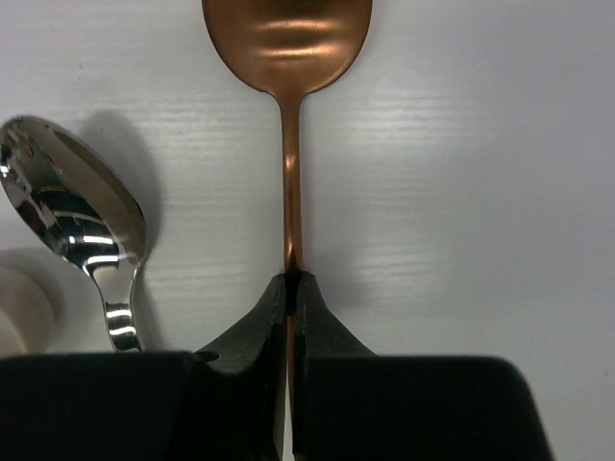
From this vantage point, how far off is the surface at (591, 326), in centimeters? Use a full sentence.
The estimated depth of the surface at (591, 326) from the camera is 15.9 cm.

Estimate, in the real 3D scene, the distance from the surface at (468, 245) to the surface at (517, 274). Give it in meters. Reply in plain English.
Straight-line distance, the surface at (468, 245) to the surface at (517, 274): 0.025 m.

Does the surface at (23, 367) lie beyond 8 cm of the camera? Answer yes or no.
No

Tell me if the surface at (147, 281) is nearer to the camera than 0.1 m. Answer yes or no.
No

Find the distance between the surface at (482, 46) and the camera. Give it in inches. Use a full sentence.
The surface at (482, 46) is at a depth of 4.8 in.

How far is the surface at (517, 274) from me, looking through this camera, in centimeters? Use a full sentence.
From the viewpoint of this photo, the surface at (517, 274) is 15.1 cm away.

